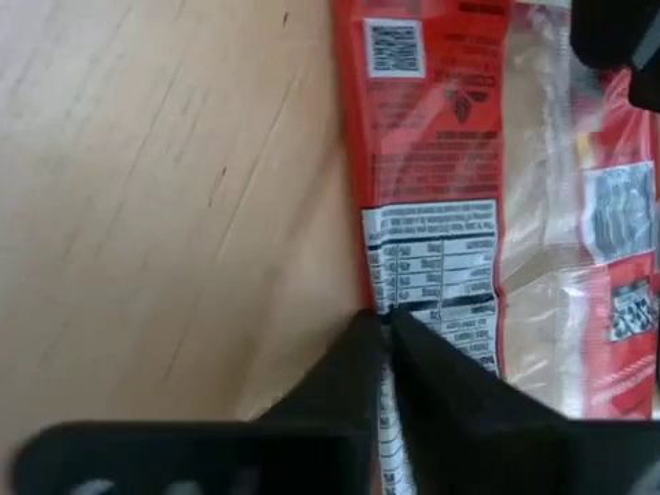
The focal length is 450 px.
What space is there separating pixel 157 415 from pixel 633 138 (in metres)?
0.15

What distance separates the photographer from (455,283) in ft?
0.33

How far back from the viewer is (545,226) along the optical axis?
0.12 m

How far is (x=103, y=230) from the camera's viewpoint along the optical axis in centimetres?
6.0

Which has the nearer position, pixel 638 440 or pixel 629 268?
pixel 638 440

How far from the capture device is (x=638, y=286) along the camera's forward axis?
0.13m

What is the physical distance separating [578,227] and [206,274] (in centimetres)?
10.5

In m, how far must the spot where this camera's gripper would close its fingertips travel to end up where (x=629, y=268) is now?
0.08

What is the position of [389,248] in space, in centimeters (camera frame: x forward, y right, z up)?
(9.2, 1.3, 0.0)

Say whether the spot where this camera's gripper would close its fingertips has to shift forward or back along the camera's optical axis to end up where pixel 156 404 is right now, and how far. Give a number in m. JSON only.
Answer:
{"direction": "back", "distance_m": 0.043}

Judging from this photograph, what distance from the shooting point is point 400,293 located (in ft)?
0.31

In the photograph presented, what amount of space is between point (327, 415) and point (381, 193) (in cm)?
4.8

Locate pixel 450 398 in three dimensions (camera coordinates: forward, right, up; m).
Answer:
(0.063, 0.017, -0.022)

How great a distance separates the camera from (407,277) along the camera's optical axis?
95 mm

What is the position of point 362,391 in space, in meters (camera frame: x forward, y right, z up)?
(0.065, 0.005, -0.021)

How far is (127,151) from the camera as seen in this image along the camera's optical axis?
0.198 ft

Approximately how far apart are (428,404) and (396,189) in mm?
43

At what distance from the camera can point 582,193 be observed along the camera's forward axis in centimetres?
12.3

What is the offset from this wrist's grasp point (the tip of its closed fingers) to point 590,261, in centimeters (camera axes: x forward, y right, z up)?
(1.6, 6.1, 1.5)

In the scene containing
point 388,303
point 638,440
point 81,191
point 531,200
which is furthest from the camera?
point 531,200

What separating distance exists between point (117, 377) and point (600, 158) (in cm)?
13.3

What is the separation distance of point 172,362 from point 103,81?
4.0cm

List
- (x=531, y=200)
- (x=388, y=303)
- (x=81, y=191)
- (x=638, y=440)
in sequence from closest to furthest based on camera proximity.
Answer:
(x=638, y=440), (x=81, y=191), (x=388, y=303), (x=531, y=200)

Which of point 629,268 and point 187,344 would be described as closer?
point 187,344

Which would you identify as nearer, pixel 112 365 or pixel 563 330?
pixel 112 365

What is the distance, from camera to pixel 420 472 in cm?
7.6

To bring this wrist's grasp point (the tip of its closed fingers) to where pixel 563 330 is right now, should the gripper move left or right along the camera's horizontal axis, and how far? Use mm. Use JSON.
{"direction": "right", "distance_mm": 51}
